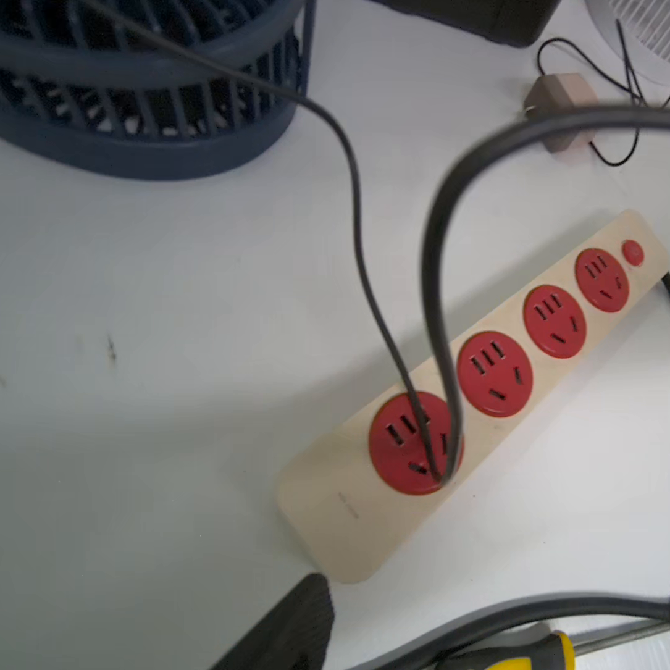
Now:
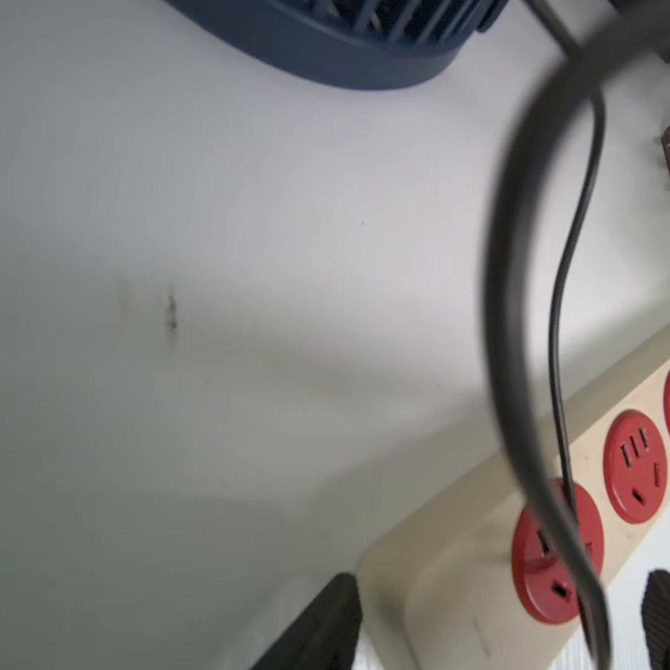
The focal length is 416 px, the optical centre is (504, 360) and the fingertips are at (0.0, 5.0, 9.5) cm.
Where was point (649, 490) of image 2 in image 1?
[512, 389]
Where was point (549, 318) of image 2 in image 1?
[428, 283]
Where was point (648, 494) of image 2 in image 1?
[510, 392]
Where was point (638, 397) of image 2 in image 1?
[490, 321]
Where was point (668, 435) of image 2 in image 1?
[531, 344]
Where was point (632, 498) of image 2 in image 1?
[490, 397]
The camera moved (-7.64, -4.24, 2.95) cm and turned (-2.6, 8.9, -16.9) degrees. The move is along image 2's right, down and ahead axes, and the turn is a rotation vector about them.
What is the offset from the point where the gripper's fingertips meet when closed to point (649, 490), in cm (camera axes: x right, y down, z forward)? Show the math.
Same point in image 1: (512, 389)
Lens distortion: small
Without the rotation = (512, 389) rotated by (2.6, -8.9, 16.9) degrees = (442, 362)
Parallax in x = 442 - 649 = -207 px
Pixels from centre = 442 - 504 = -62 px
Depth = (focal length · move right - pixels from centre · move ahead) / parallax = (416 · (-7.64) - (-62) · 2.95) / (-207) = (-3178.24 - (-182.9)) / (-207) = -2995.34 / (-207) = 14.5 cm
Right of the camera ≈ 5.1 cm
Down from the camera ≈ 4.3 cm
Offset = (right, down, depth) - fingertips = (5.1, 4.3, 14.5) - (0.0, 5.0, 9.5) = (5.1, -0.7, 5.0) cm
Between the fingers? no
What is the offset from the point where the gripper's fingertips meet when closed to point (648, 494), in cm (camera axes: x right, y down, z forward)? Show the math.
Same point in image 1: (510, 392)
Lens distortion: small
Without the rotation = (510, 392) rotated by (2.6, -8.9, 16.9) degrees = (439, 364)
Parallax in x = 439 - 648 = -209 px
Pixels from centre = 439 - 504 = -65 px
Depth = (focal length · move right - pixels from centre · move ahead) / parallax = (416 · (-7.64) - (-65) · 2.95) / (-209) = (-3178.24 - (-191.75)) / (-209) = -2986.49 / (-209) = 14.3 cm
Right of the camera ≈ 5.0 cm
Down from the camera ≈ 4.3 cm
Offset = (right, down, depth) - fingertips = (5.0, 4.3, 14.3) - (0.0, 5.0, 9.5) = (5.0, -0.7, 4.8) cm
Between the fingers? no
